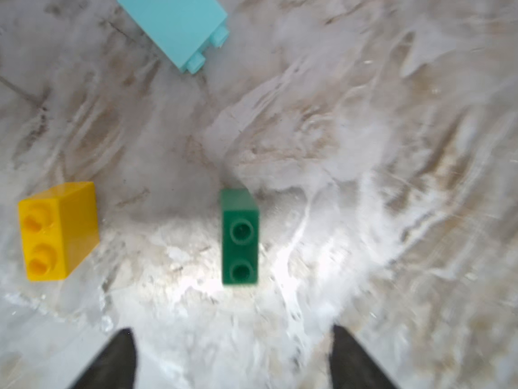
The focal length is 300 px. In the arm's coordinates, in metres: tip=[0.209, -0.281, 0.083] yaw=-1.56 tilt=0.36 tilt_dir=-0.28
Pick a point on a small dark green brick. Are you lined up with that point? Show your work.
Small dark green brick: pixel (241, 238)
Where the gripper would land: (225, 286)
Offset right in the picture ≈ 0.006 m
Offset up in the picture ≈ 0.020 m
Picture right, in the arm's axes = (cos(yaw), sin(yaw)) = (cos(-1.56), sin(-1.56)) = (0.011, -1.000)
Picture up, in the arm's axes = (-sin(yaw), cos(yaw)) = (1.000, 0.011)
Move = offset right × picture right + offset up × picture up = 0.006 × (0.011, -1.000) + 0.020 × (1.000, 0.011) = (0.020, -0.006) m
New position = tip + move = (0.209, -0.281) + (0.020, -0.006) = (0.229, -0.287) m
Distance to move = √(0.020² + (-0.006)²) = 0.021 m
Lined up (within 0.02 m)? 0.021 ≥ 0.02, so no
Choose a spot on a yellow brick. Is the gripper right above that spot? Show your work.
Yellow brick: pixel (58, 231)
Where the gripper would land: (225, 286)
Offset right in the picture ≈ -0.069 m
Offset up in the picture ≈ 0.023 m
Picture right, in the arm's axes = (cos(yaw), sin(yaw)) = (cos(-1.56), sin(-1.56)) = (0.011, -1.000)
Picture up, in the arm's axes = (-sin(yaw), cos(yaw)) = (1.000, 0.011)
Move = offset right × picture right + offset up × picture up = -0.069 × (0.011, -1.000) + 0.023 × (1.000, 0.011) = (0.022, 0.069) m
New position = tip + move = (0.209, -0.281) + (0.022, 0.069) = (0.231, -0.212) m
Distance to move = √(0.022² + 0.069²) = 0.072 m
Lined up (within 0.02 m)? 0.072 ≥ 0.02, so no
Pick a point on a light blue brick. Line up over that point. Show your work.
Light blue brick: pixel (170, 5)
Where the gripper would land: (225, 286)
Offset right in the picture ≈ -0.023 m
Offset up in the picture ≈ 0.114 m
Picture right, in the arm's axes = (cos(yaw), sin(yaw)) = (cos(-1.56), sin(-1.56)) = (0.011, -1.000)
Picture up, in the arm's axes = (-sin(yaw), cos(yaw)) = (1.000, 0.011)
Move = offset right × picture right + offset up × picture up = -0.023 × (0.011, -1.000) + 0.114 × (1.000, 0.011) = (0.114, 0.024) m
New position = tip + move = (0.209, -0.281) + (0.114, 0.024) = (0.323, -0.257) m
Distance to move = √(0.114² + 0.024²) = 0.116 m
Lined up to begin with (within 0.02 m)? 0.116 ≥ 0.02, so no
